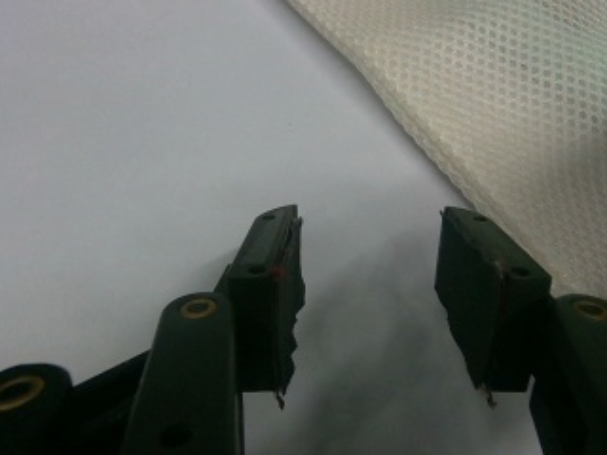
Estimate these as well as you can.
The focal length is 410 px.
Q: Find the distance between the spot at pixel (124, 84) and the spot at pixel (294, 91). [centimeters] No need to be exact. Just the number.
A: 7
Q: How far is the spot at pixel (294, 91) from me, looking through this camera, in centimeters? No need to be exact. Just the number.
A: 16
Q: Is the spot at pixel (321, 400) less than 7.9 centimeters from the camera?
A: No.
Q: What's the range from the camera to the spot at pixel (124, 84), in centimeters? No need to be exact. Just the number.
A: 16
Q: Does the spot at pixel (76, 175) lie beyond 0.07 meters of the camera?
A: Yes.
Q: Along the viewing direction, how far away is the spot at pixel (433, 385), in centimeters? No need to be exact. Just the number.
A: 11
